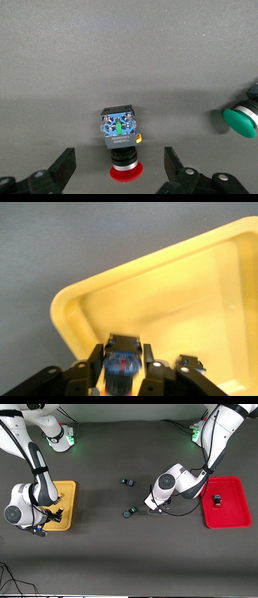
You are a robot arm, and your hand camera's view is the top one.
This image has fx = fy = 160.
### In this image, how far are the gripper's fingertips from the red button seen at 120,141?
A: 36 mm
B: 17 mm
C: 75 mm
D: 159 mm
B

